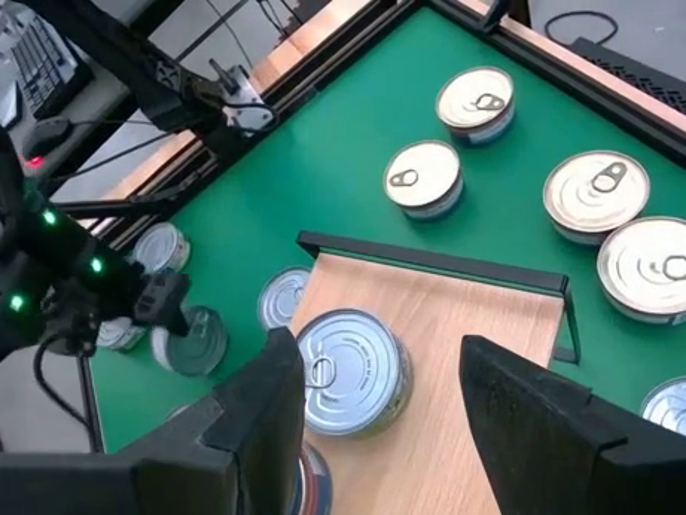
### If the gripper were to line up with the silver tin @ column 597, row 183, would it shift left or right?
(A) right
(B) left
(A)

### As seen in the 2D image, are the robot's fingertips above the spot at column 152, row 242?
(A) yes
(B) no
(B)

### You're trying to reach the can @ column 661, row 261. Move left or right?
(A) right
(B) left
(A)

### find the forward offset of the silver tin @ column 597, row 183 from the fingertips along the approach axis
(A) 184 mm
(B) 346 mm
(B)

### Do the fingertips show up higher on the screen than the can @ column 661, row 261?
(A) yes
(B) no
(B)

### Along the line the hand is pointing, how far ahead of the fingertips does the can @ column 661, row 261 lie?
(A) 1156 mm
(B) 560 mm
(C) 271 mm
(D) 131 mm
(C)

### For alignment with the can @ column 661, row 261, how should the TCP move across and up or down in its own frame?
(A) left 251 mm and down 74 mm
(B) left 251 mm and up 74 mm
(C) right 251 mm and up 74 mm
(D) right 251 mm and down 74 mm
(D)

